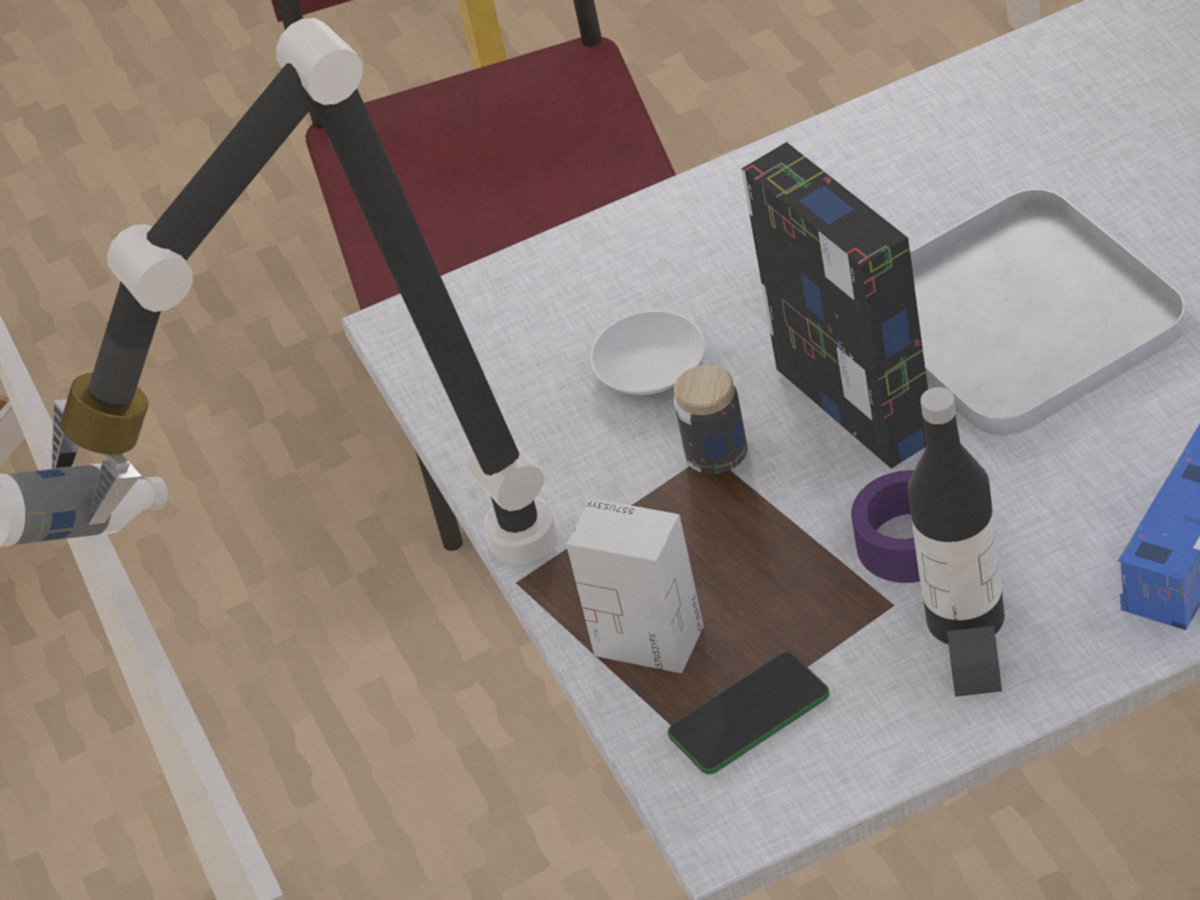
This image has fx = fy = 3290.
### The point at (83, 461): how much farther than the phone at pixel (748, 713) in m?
approx. 1.58 m

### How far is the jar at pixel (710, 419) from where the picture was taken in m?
approx. 3.31 m

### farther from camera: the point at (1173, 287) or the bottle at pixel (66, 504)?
the point at (1173, 287)

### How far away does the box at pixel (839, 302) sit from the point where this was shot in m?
approx. 3.22 m

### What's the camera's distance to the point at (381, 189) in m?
approx. 2.95 m

